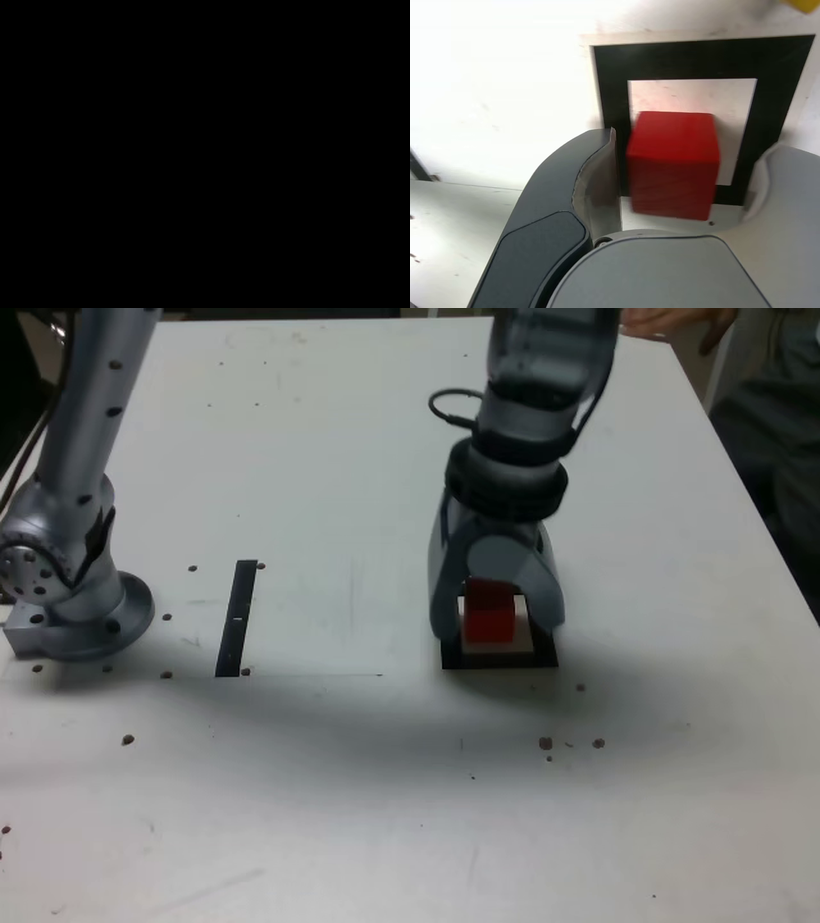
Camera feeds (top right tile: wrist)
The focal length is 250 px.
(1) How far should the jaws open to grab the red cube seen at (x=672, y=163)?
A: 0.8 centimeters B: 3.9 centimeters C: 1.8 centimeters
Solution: B
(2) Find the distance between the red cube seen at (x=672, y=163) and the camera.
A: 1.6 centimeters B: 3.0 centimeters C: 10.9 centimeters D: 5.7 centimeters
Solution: C
